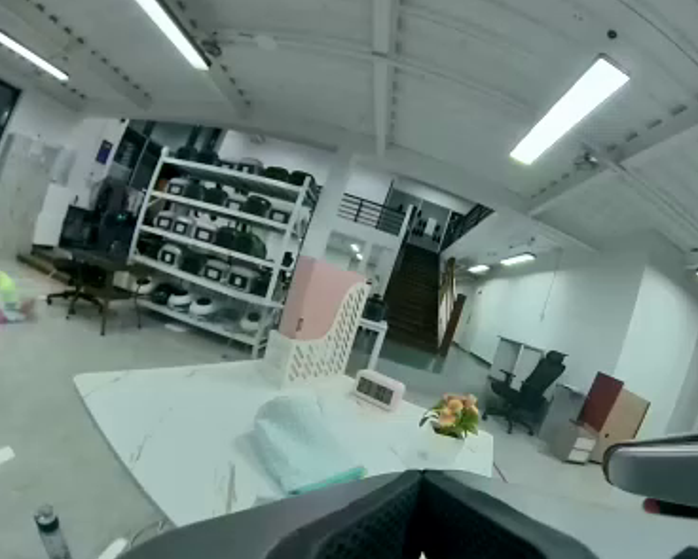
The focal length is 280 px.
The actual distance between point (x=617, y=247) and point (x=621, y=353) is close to 1.50 m.
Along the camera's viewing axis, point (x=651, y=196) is 1.75 m out.
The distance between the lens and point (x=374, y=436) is 0.53 m.
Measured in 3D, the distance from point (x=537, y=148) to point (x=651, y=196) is 1.33 m.
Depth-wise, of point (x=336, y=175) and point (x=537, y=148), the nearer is point (x=537, y=148).
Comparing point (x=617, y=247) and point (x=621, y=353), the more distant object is point (x=617, y=247).
